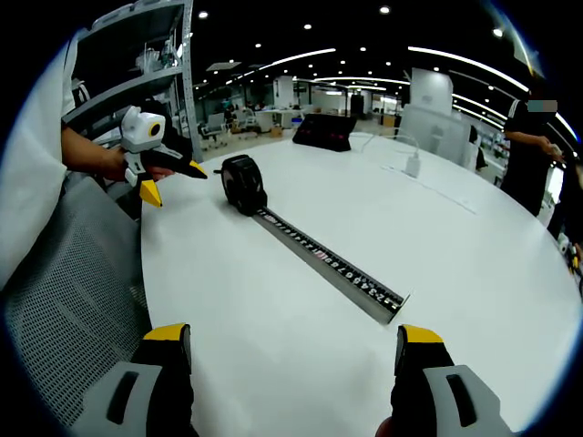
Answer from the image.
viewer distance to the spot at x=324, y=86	184.2 inches
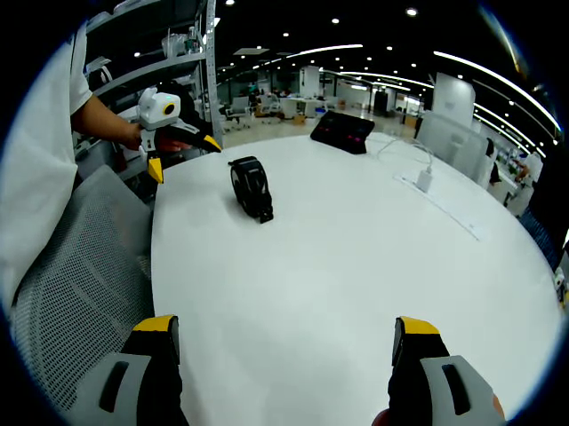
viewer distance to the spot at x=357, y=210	12.6 inches
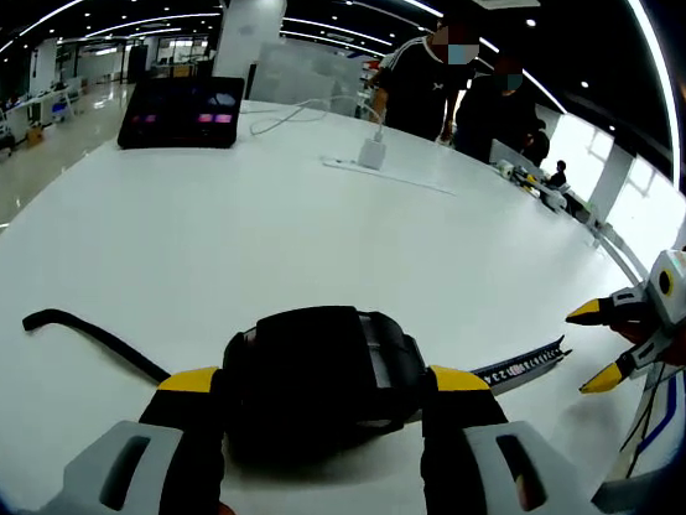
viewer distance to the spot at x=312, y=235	10.3 inches
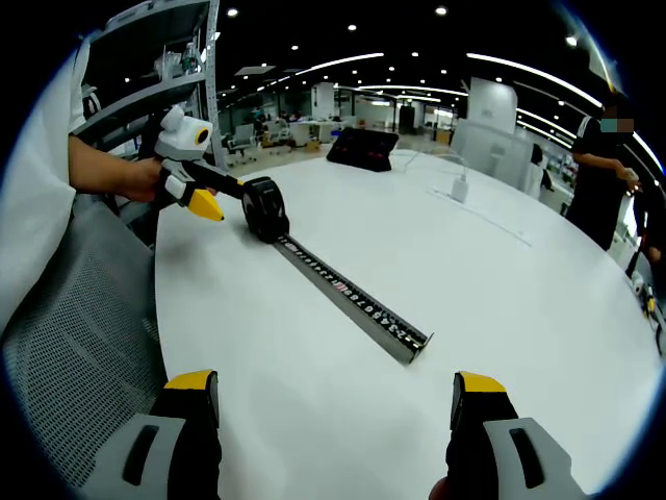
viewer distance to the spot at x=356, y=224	13.5 inches
